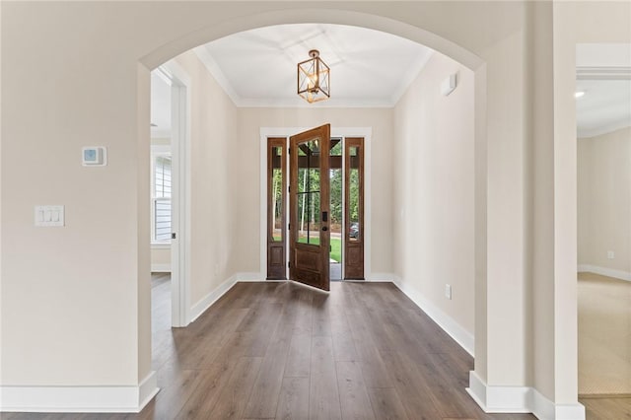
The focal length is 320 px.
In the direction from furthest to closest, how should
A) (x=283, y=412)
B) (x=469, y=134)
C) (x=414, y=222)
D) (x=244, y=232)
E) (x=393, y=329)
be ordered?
(x=244, y=232) → (x=414, y=222) → (x=393, y=329) → (x=469, y=134) → (x=283, y=412)

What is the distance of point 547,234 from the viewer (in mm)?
1739

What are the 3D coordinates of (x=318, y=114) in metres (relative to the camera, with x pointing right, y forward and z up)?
(0.05, 5.08, 1.51)

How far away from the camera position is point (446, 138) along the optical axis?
3.06 metres

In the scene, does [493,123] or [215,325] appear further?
[215,325]

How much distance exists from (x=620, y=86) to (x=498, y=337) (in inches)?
170

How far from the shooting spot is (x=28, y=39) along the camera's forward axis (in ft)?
6.11

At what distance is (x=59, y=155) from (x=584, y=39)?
3002 mm

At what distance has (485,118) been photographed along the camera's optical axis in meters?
1.86

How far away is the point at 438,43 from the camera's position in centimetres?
194

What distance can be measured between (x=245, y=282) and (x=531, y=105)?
426cm

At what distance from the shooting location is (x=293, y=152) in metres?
5.00

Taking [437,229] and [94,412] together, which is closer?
[94,412]

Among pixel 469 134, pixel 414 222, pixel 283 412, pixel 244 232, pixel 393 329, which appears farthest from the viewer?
pixel 244 232

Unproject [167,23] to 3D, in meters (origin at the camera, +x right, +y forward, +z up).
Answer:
(-0.85, 1.84, 1.07)

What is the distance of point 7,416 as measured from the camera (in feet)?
5.80

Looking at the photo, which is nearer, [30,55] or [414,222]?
[30,55]

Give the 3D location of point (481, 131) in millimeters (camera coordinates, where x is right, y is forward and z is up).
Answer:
(986, 1905, 465)

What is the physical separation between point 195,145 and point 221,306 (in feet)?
6.05

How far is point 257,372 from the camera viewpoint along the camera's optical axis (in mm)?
2211

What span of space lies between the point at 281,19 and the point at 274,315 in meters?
2.72

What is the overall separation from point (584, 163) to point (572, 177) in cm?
546

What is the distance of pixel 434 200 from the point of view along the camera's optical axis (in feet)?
11.0
